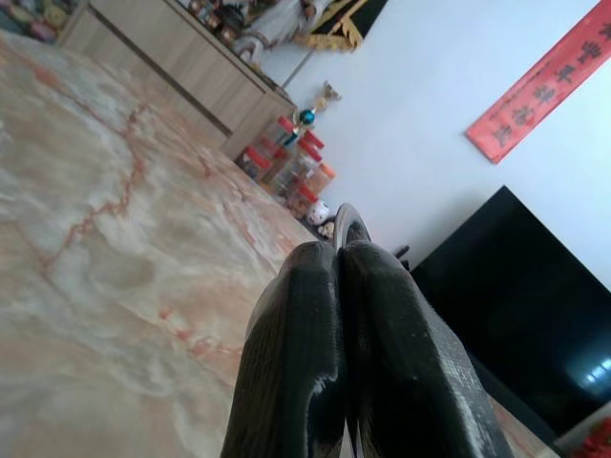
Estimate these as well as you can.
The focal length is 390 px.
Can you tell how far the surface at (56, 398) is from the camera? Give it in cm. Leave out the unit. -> 20.8
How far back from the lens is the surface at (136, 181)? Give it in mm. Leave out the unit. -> 463
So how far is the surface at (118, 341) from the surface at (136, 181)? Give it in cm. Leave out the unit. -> 25.0
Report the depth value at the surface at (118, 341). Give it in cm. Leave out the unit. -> 26.5
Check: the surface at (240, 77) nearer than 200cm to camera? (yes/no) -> yes
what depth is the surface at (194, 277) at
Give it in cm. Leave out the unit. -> 39.5
